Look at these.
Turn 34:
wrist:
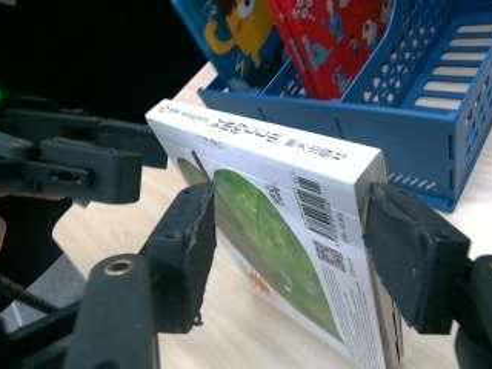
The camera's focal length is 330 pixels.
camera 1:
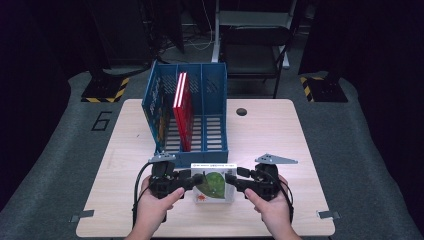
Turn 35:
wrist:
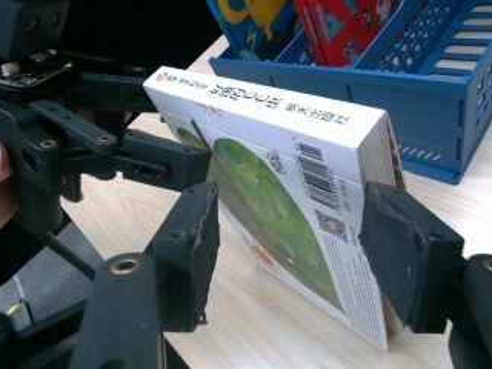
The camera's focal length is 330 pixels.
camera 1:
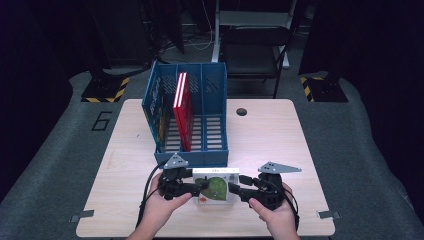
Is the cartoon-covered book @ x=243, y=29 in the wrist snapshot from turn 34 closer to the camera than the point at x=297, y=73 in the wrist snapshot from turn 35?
no
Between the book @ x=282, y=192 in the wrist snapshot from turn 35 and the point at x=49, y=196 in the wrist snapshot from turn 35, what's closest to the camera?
the book @ x=282, y=192 in the wrist snapshot from turn 35
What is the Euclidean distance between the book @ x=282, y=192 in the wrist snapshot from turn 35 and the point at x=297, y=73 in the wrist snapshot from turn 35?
16.3 centimeters
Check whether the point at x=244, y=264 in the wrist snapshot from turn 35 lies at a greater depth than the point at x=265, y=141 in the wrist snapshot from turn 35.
yes
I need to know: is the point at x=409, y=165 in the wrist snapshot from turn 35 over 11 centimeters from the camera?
yes
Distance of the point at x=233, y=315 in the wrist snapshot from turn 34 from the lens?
28.8 centimeters
